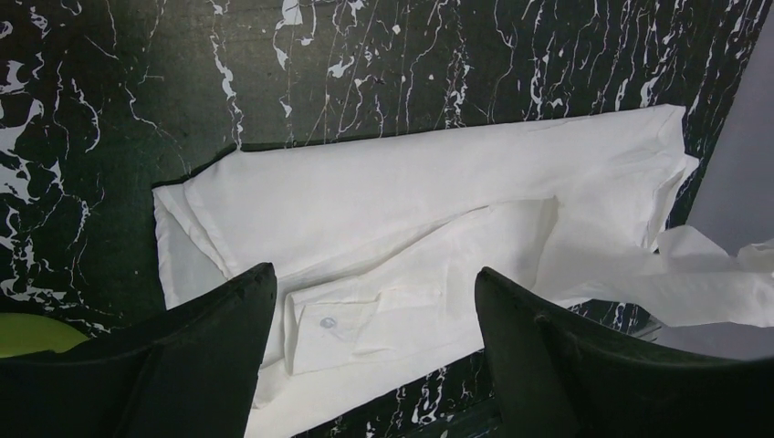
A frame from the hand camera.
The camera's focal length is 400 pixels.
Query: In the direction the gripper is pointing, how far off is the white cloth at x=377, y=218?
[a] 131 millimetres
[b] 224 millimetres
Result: [a]
